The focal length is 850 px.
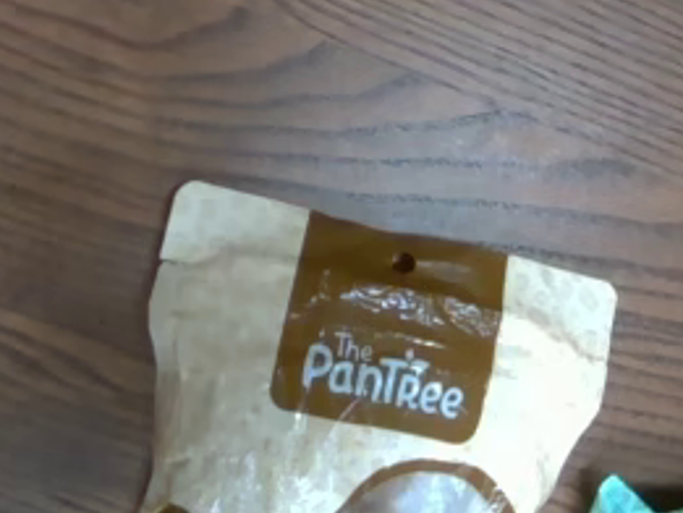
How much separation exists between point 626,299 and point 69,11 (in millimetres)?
218

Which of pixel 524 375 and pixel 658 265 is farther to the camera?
pixel 658 265

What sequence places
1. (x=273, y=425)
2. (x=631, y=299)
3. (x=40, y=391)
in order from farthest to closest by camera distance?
(x=631, y=299) → (x=40, y=391) → (x=273, y=425)

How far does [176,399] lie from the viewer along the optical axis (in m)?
0.281

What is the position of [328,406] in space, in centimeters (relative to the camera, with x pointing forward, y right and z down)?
(26.5, -0.4, 4.7)

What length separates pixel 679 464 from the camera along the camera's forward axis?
12.44 inches

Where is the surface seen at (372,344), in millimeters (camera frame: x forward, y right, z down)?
(270, 10, 28)

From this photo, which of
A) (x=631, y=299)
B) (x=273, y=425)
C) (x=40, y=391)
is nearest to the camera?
(x=273, y=425)

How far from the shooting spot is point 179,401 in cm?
28.0

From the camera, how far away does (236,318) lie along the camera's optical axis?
26.9cm

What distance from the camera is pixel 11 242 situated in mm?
283

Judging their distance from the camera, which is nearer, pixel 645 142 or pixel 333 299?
pixel 333 299

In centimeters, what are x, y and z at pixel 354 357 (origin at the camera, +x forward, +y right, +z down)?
(26.8, 0.4, 3.2)

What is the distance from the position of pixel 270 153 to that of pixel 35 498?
0.142m

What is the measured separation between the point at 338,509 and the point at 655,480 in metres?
0.128

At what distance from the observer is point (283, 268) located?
27.4cm

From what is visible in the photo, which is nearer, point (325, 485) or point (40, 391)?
point (325, 485)

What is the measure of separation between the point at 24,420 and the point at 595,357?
196mm

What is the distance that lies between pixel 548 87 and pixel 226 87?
112mm

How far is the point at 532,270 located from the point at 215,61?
0.129 meters

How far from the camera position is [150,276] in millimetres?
289

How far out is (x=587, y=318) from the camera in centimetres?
29.4

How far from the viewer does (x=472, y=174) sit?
298 mm
